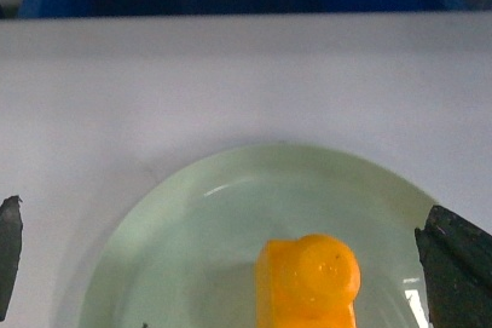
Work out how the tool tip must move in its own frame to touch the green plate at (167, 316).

The gripper should go 1.2 centimetres to the left, 11.0 centimetres down and 6.4 centimetres forward.

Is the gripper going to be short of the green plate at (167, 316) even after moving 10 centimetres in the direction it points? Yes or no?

no

